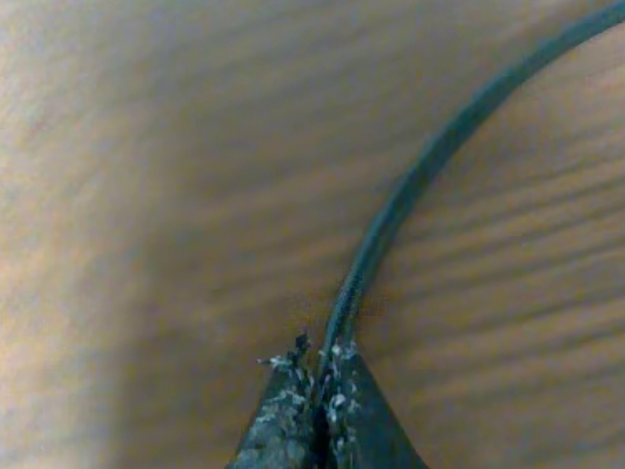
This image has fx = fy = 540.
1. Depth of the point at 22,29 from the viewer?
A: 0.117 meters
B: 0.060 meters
A
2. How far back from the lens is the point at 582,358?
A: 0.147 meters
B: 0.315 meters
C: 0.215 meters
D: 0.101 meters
D
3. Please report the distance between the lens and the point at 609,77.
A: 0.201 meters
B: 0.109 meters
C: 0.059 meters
B
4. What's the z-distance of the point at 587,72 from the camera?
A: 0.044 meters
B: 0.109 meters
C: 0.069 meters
B
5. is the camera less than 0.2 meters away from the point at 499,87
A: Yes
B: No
A
